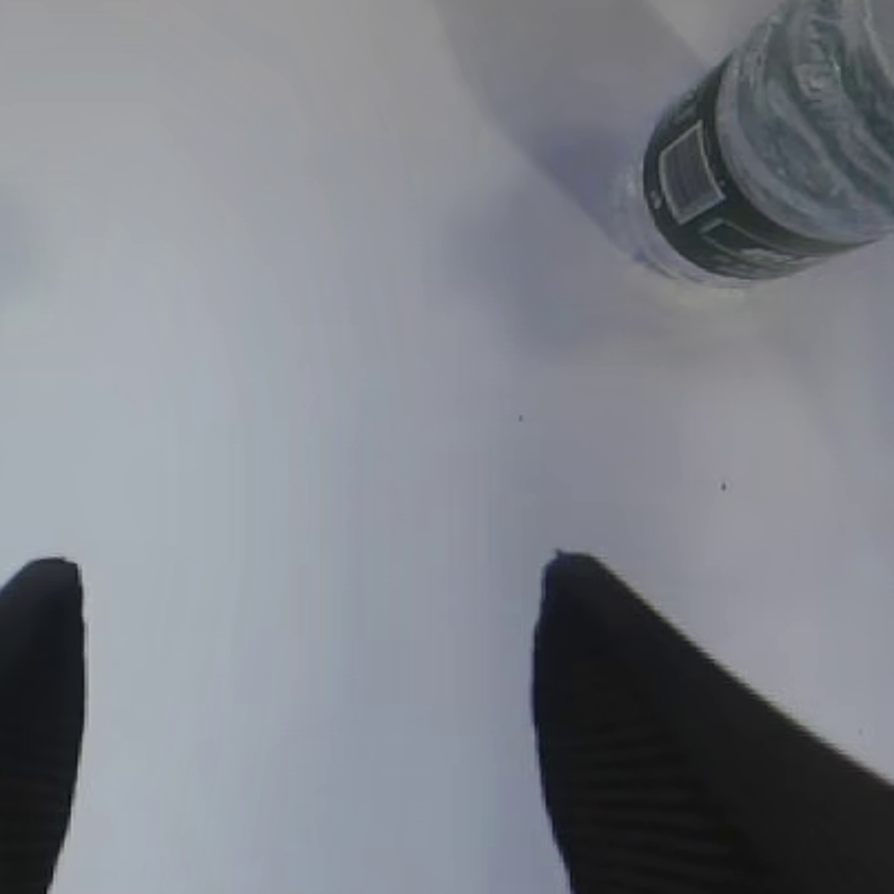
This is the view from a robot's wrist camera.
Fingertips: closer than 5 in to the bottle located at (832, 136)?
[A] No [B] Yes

[A]

